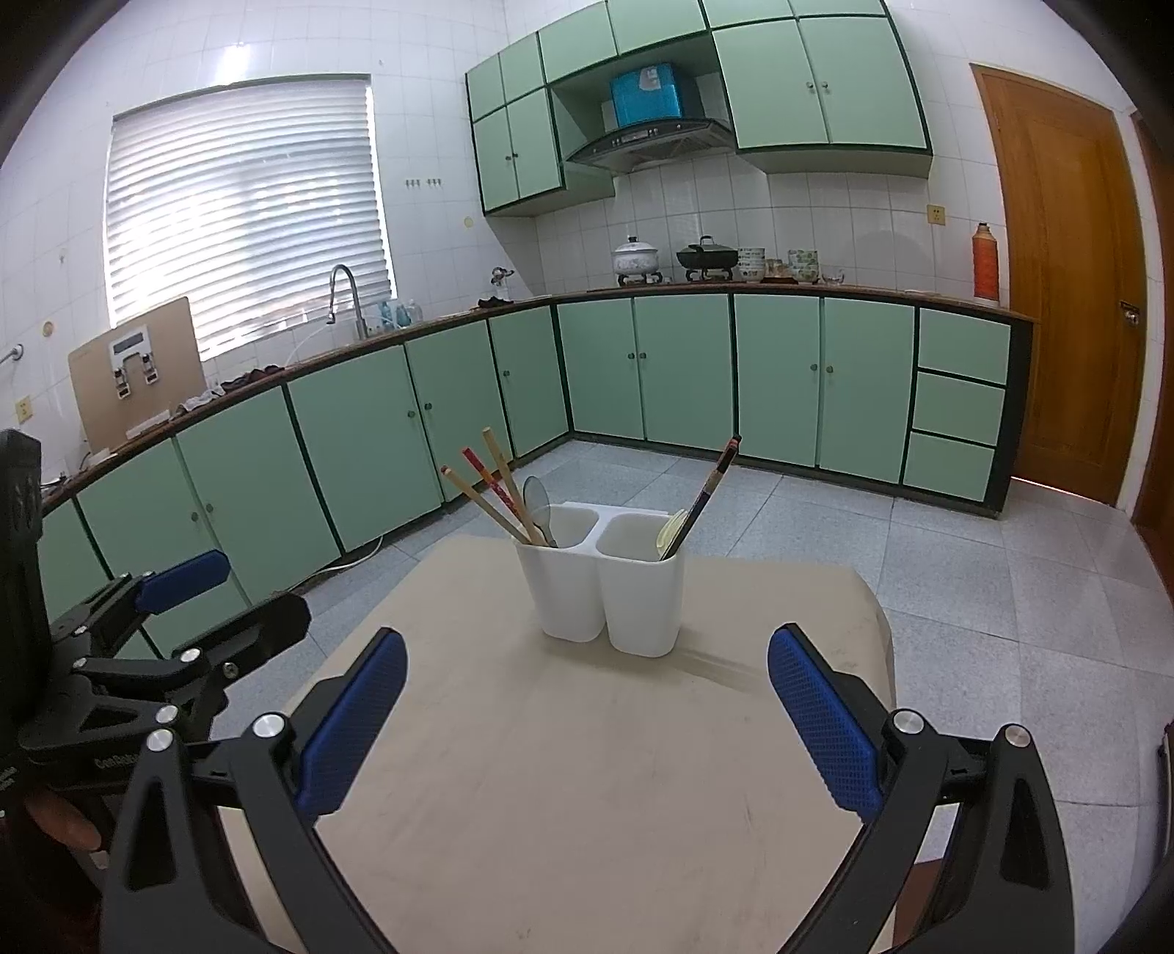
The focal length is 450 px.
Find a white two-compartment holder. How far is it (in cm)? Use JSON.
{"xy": [605, 571], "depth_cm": 36.8}
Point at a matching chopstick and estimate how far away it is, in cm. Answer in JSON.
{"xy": [711, 488], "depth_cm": 31.3}
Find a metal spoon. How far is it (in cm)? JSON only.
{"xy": [540, 501], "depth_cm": 43.5}
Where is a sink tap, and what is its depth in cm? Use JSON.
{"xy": [360, 326], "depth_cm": 176.3}
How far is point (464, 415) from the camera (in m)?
1.83
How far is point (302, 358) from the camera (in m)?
1.68
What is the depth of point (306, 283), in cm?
159.5
